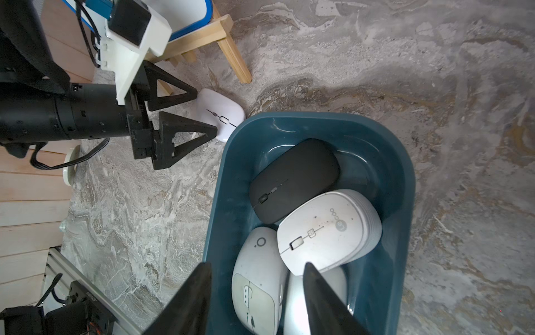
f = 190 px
Prompt: distance from camera to the black mouse at [295, 179]? (Unit: inches) Just the number.
Response: 8.3

Prompt: From the image, estimate how long the white mouse at [326, 229] really is. (Unit: inches) Just the number.
Response: 4.0

Prompt: How do the white mouse at [326, 229] and the storage box at [405, 174] compare, which is closer to the camera?
Response: storage box

